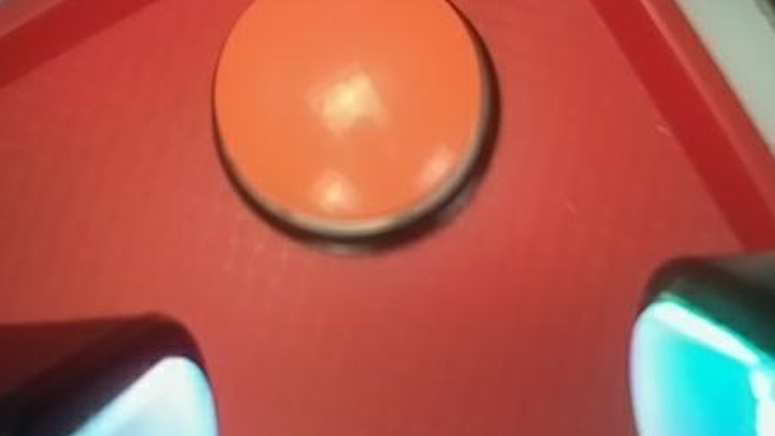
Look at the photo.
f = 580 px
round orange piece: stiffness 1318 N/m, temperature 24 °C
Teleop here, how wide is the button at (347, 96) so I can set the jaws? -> Width-wise, the button at (347, 96) comes in at 7.4 cm.
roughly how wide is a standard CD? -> A standard CD is about 12 cm across.
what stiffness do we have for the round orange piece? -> 1318 N/m
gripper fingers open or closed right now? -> open
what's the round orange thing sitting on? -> It's on a red surface with raised edges.
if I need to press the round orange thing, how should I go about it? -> Close the fingers and push gently straight down on its centre.
